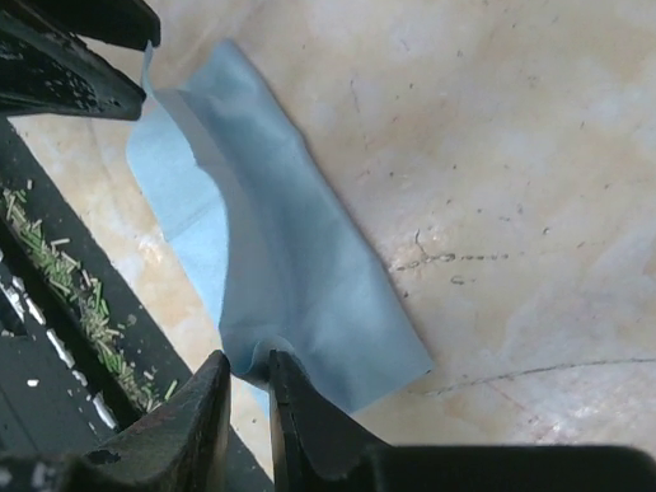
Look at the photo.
The light blue cloth at (282, 270) length?
1: 20.8 centimeters
2: 13.3 centimeters
Answer: 2
